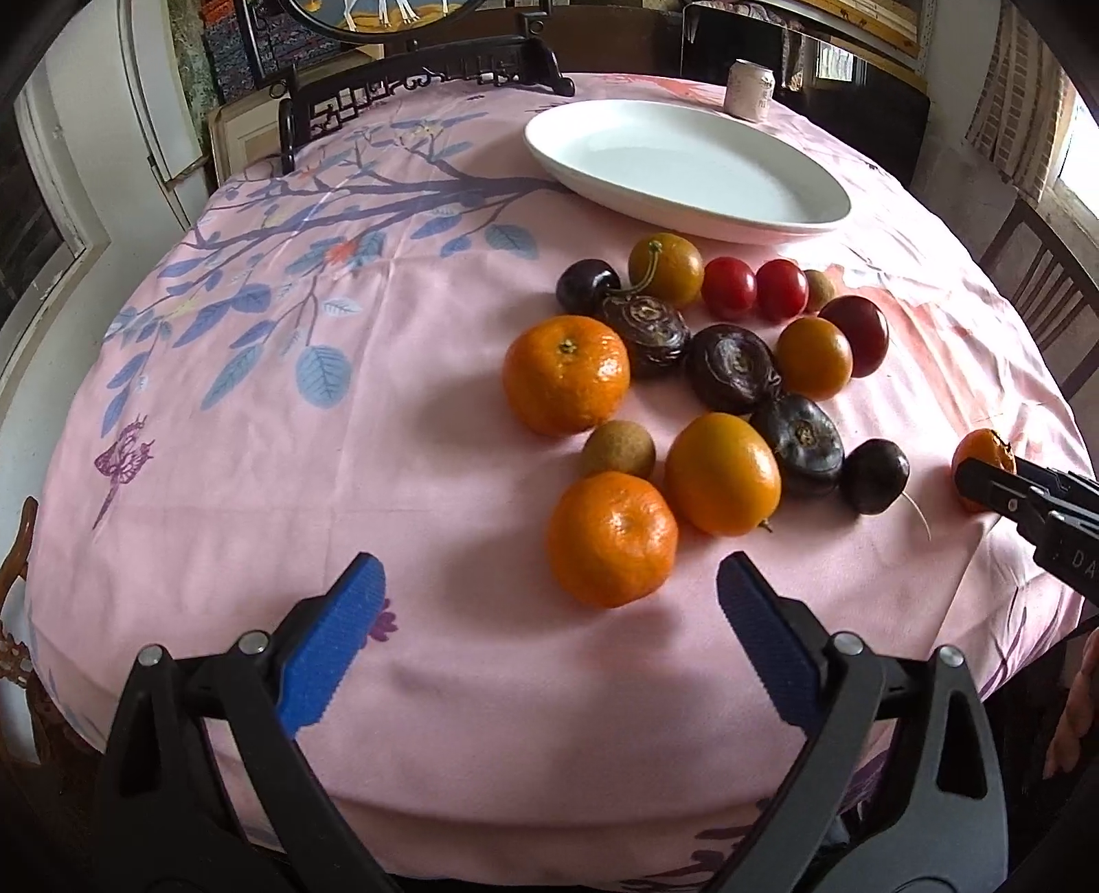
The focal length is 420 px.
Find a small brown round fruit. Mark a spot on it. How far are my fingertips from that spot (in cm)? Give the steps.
Where the fingertips would meet: at (549, 545), depth ≈ 13.1 cm
Small brown round fruit: at (619, 450), depth ≈ 13.0 cm
Forward = object depth - fingertip depth = 13.0 - 13.1 = -0.1 cm
Right of the fingertips ≈ 2.2 cm
Down from the fingertips ≈ -3.0 cm
Total distance = sqrt(forward^2 + right^2 + down^2) = sqrt((-0.1)^2 + 2.2^2 + (-3.0)^2) = 3.7 cm
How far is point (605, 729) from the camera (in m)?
0.10
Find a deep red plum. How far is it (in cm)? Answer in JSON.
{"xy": [859, 334], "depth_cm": 15.1}
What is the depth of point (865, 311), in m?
0.15
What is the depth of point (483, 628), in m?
0.12
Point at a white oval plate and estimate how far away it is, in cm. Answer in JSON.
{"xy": [687, 172], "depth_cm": 27.0}
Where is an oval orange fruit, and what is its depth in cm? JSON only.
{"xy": [723, 472], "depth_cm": 11.7}
